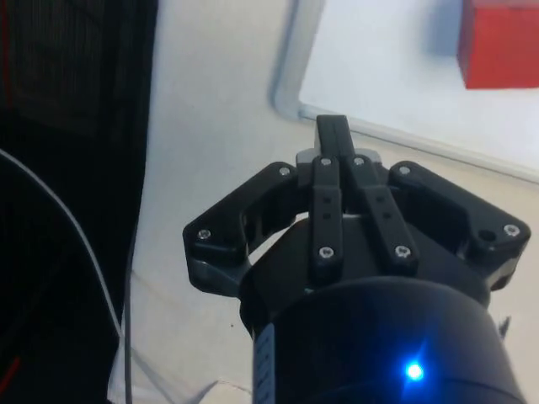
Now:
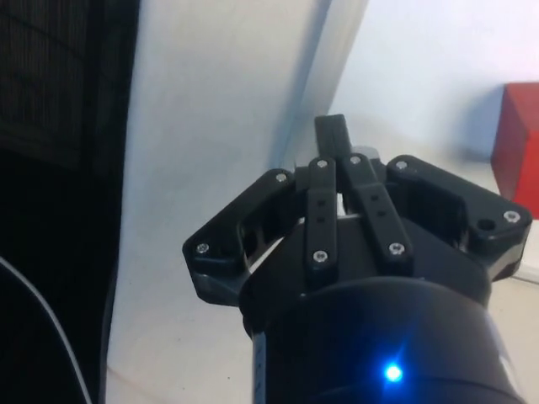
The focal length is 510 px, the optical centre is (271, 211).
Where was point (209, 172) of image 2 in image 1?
[222, 73]
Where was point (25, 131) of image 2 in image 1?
[44, 99]
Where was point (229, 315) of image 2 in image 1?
hidden
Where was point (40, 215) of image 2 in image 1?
[57, 179]
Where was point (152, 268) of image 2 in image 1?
[172, 169]
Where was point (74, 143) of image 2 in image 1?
[90, 110]
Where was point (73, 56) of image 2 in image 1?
[91, 25]
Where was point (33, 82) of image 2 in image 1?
[52, 51]
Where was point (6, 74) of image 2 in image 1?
[27, 43]
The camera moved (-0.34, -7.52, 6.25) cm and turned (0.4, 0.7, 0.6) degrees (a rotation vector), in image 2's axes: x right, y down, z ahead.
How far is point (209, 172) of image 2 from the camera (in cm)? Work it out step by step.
Match in image 1: (222, 73)
Lens distortion: small
With the camera's turn undone = (222, 73) rotated by (-0.4, -0.7, -0.6) degrees = (214, 77)
Parallax in y = 77 - 172 = -95 px
Pixels from centre = 77 - 211 = -134 px
Depth = (focal length · move down - pixels from centre · move ahead) / parallax = (510 · (-7.52) - (-134) · 6.25) / (-95) = (-3835.2 - (-837.5)) / (-95) = -2997.7 / (-95) = 31.6 cm
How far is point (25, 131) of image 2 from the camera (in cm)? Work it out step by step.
Match in image 1: (44, 99)
Lens distortion: small
With the camera's turn undone = (44, 99) rotated by (-0.4, -0.7, -0.6) degrees = (36, 105)
Parallax in y = 105 - 131 = -26 px
Pixels from centre = 105 - 211 = -106 px
Depth = (focal length · move down - pixels from centre · move ahead) / parallax = (510 · (-7.52) - (-106) · 6.25) / (-26) = (-3835.2 - (-662.5)) / (-26) = -3172.7 / (-26) = 122.0 cm
